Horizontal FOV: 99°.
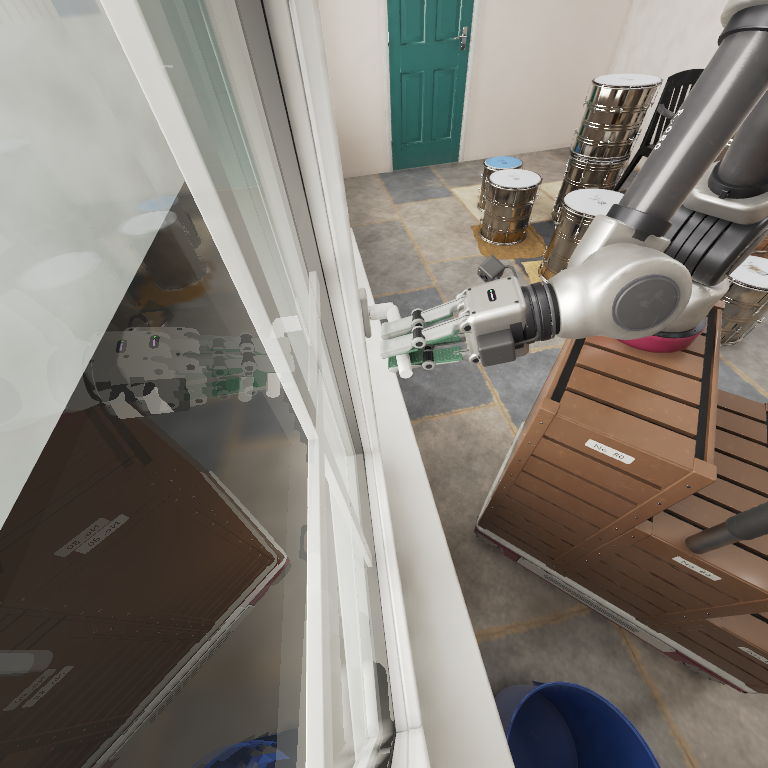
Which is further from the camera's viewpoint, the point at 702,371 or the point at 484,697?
the point at 702,371

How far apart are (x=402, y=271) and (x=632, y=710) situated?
2.393 meters

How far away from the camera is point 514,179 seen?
7.695 ft

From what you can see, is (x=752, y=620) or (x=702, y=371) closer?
(x=702, y=371)

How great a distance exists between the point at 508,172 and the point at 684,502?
254.4 cm

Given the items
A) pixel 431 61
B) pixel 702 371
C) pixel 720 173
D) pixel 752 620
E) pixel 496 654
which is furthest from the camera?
pixel 431 61

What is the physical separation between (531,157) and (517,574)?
4.394 m

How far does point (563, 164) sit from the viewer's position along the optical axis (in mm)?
3591

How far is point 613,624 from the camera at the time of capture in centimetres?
105.9

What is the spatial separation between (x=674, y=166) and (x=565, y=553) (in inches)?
36.64

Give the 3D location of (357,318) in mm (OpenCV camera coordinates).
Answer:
(-34, -84, 419)

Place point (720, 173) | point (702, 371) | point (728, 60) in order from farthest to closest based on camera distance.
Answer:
point (702, 371) > point (720, 173) > point (728, 60)

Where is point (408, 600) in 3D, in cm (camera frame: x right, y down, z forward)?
(4.5, 40.1, 60.6)

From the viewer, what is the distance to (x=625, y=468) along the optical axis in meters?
0.572

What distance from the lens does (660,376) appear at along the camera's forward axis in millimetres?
617

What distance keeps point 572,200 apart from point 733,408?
1612 mm

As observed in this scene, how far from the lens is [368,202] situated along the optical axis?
10.683 ft

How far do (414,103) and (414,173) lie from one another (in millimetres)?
603

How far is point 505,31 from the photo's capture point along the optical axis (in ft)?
10.055

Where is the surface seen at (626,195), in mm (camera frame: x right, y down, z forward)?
(256, -199, 345)

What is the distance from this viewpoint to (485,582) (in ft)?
3.783

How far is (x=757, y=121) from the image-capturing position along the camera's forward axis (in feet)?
1.317

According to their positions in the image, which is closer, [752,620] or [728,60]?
[728,60]
